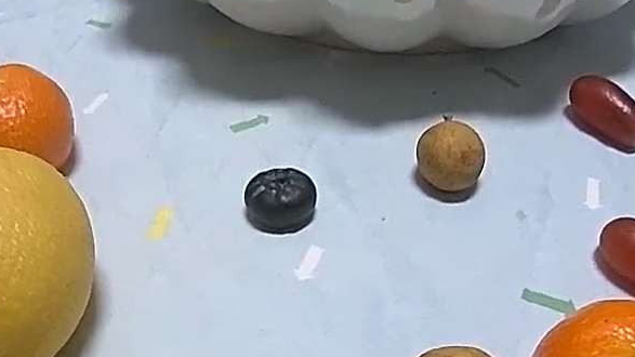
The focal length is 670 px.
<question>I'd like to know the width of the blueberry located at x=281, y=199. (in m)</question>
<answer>approx. 0.02 metres</answer>
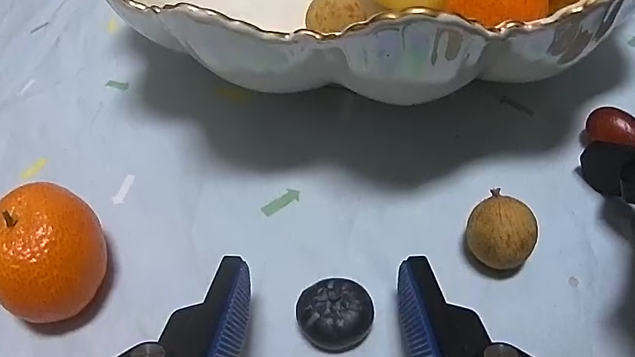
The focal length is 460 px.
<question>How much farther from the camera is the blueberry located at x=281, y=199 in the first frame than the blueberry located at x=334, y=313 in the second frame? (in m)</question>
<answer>0.07 metres</answer>
